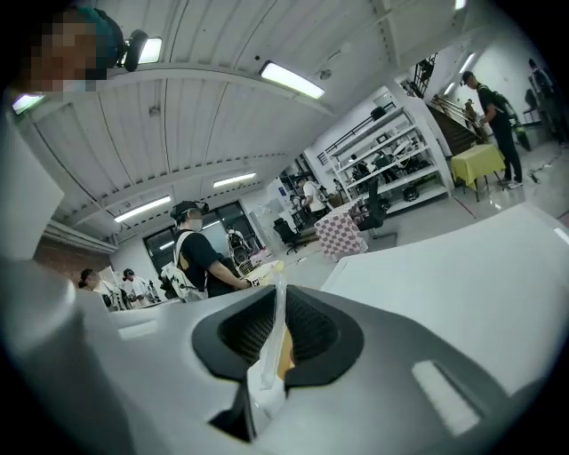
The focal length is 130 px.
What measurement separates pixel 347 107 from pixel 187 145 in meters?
3.56

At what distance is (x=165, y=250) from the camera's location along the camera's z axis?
336.0 centimetres

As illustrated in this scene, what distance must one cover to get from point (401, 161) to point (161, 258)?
641.2cm

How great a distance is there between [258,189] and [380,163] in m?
4.17

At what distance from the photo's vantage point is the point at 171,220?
11.557 ft

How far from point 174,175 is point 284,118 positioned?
2.51 metres

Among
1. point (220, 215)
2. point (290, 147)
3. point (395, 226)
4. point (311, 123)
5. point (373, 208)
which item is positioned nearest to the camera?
point (373, 208)

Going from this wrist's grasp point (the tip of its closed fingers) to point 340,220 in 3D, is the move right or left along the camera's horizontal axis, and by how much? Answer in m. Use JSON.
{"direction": "right", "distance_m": 0.807}

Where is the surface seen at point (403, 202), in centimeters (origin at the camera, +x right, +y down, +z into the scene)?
(253.7, -40.1, 226.7)

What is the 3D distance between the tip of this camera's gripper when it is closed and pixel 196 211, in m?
1.09

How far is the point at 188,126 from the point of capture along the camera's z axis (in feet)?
4.83

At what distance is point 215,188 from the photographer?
153.36 inches

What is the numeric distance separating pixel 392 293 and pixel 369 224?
1.63m

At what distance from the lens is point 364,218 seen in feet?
6.47

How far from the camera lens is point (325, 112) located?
8.008ft

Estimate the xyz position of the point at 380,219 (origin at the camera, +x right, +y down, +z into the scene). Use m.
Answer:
(1.300, -0.016, 1.556)

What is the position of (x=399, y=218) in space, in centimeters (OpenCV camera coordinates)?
(229.6, -5.8, 216.0)

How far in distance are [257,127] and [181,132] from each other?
140.8cm

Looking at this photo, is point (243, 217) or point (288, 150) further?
point (243, 217)

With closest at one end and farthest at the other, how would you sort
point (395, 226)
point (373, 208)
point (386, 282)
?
point (386, 282) → point (373, 208) → point (395, 226)

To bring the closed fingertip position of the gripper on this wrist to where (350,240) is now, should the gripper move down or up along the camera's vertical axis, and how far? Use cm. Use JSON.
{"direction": "down", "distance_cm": 21.9}

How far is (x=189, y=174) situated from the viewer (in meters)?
2.33

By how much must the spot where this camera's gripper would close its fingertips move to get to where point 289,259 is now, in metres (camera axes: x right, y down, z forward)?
(0.173, 0.979, 3.453)

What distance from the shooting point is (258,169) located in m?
4.16

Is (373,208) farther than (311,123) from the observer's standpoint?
No

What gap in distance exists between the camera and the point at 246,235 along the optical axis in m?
4.85

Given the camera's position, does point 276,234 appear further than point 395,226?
Yes
